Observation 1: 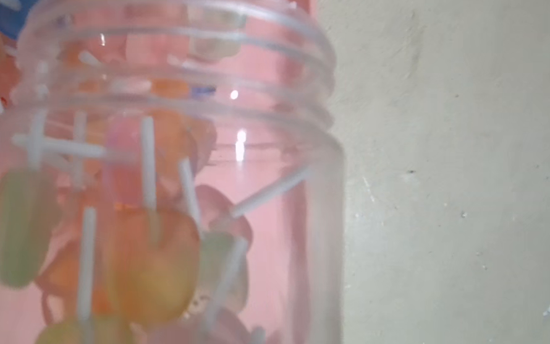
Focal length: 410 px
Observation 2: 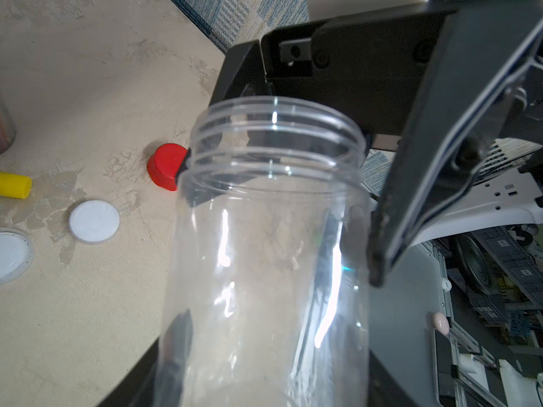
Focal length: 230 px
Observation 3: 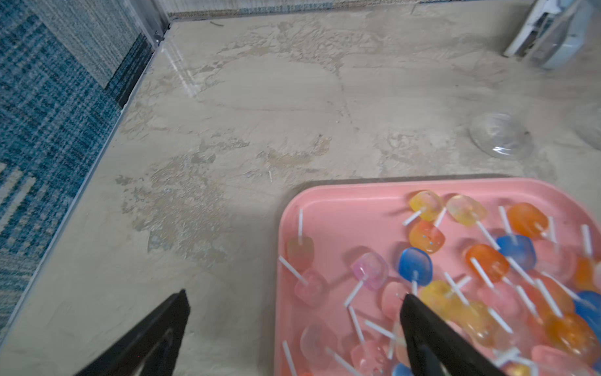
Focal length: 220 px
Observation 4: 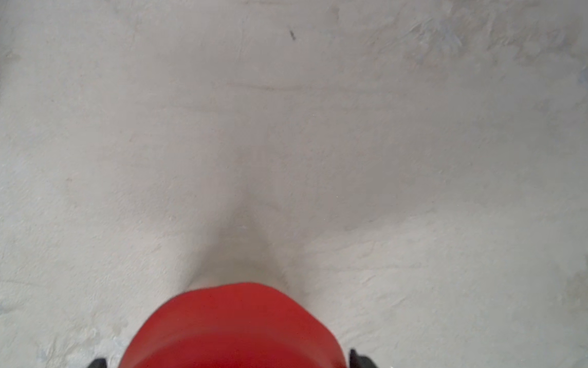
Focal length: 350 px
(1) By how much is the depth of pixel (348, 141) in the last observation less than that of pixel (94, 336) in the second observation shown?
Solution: 0.068 m.
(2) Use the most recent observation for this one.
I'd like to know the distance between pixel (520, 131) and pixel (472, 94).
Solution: 0.029 m.
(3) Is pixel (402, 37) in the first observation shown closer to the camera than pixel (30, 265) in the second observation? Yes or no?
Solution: Yes.
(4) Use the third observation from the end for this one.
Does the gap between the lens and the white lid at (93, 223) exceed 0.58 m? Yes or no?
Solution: No.
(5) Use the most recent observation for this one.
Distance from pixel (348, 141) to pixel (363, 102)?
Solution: 0.021 m.
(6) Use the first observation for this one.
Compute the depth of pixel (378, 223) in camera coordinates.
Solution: 0.226 m.
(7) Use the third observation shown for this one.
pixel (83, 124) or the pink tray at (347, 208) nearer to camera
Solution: The pink tray at (347, 208).
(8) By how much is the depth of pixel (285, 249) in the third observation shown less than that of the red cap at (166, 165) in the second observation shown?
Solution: 0.187 m.
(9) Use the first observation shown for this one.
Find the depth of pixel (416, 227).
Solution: 0.238 m.
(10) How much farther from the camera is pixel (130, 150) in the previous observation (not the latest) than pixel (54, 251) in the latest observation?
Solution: 0.068 m.
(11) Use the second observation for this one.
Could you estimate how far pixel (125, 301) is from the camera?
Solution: 0.284 m.
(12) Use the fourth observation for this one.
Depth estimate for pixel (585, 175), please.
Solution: 0.202 m.
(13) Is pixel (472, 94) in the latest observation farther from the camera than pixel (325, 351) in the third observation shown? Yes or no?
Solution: Yes.
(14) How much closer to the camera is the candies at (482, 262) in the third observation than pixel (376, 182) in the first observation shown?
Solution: 0.067 m.
